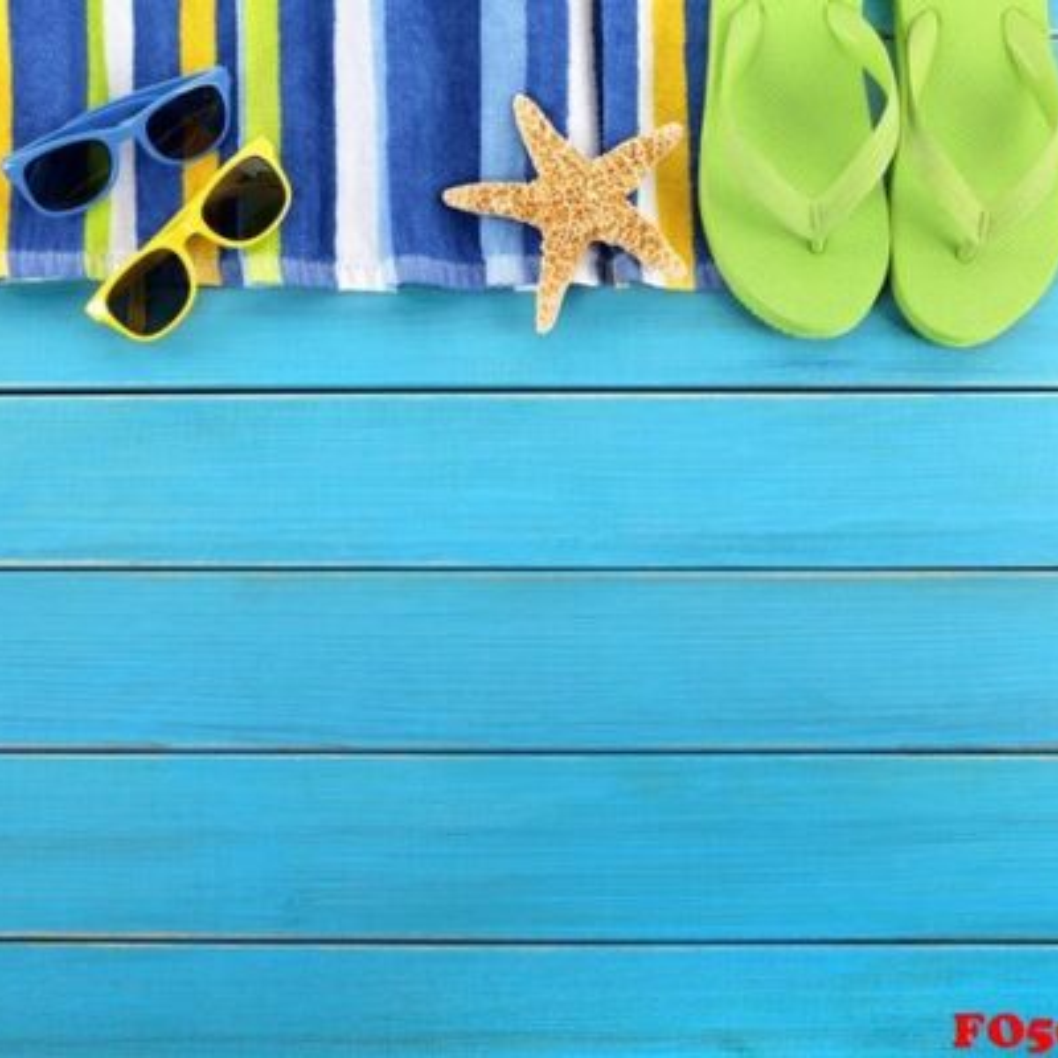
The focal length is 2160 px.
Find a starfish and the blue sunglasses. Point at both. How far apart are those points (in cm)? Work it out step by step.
Starfish: pixel (577, 202), depth ≈ 127.1 cm
Blue sunglasses: pixel (112, 125), depth ≈ 127.7 cm
Difference in the image plane ≈ 27.9 cm
Depth difference = 127.7 - 127.1 = 0.6 cm
Total distance = √(difference in the image plane² + depth difference²) = √(27.9² + 0.6²) = 27.9 cm
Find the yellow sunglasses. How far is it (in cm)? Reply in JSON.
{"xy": [202, 218], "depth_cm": 127.2}
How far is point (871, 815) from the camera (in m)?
1.29
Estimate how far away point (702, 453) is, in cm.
130.4
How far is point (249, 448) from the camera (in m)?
1.31
